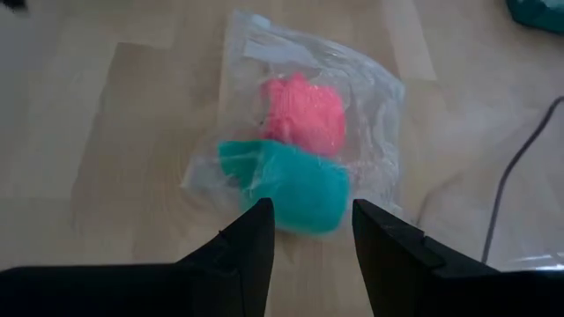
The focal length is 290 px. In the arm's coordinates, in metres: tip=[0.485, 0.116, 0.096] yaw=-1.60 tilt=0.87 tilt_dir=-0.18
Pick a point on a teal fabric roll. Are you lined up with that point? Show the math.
Teal fabric roll: pixel (300, 189)
Spot straight below the gripper: (275, 254)
Offset right in the picture: about 0.004 m
Offset up in the picture: about 0.025 m
Picture right, in the arm's axes = (cos(yaw), sin(yaw)) = (cos(-1.60), sin(-1.60)) = (-0.029, -1.000)
Picture up, in the arm's axes = (-sin(yaw), cos(yaw)) = (1.000, -0.029)
Move = offset right * picture right + offset up * picture up = 0.004 * (-0.029, -1.000) + 0.025 * (1.000, -0.029) = (0.025, -0.005) m
Goal = tip + move = (0.485, 0.116) + (0.025, -0.005) = (0.510, 0.111) m
Length of the move = sqrt(0.025^2 + (-0.005)^2) = 0.025 m
Lined up (within 0.02 m)? 0.025 >= 0.02, so no
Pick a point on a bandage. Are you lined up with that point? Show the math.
Bandage: pixel (304, 113)
Spot straight below the gripper: (275, 254)
Offset right in the picture: about 0.008 m
Offset up in the picture: about 0.078 m
Picture right, in the arm's axes = (cos(yaw), sin(yaw)) = (cos(-1.60), sin(-1.60)) = (-0.029, -1.000)
Picture up, in the arm's axes = (-sin(yaw), cos(yaw)) = (1.000, -0.029)
Move = offset right * picture right + offset up * picture up = 0.008 * (-0.029, -1.000) + 0.078 * (1.000, -0.029) = (0.078, -0.010) m
Goal = tip + move = (0.485, 0.116) + (0.078, -0.010) = (0.563, 0.106) m
Length of the move = sqrt(0.078^2 + (-0.010)^2) = 0.079 m
Lined up (within 0.02 m)? 0.079 >= 0.02, so no
